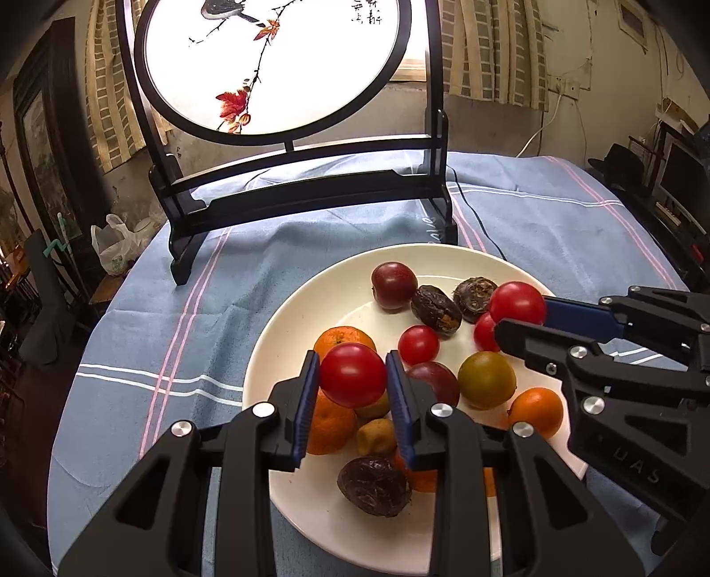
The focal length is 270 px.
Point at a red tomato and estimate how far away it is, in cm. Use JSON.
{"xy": [353, 375], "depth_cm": 10.6}
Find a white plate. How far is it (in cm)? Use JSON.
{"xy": [289, 337], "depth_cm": 20.4}
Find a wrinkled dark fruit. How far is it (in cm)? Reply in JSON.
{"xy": [475, 293], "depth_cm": 20.7}
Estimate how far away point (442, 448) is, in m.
0.065
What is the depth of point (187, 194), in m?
0.317
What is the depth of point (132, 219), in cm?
100.5
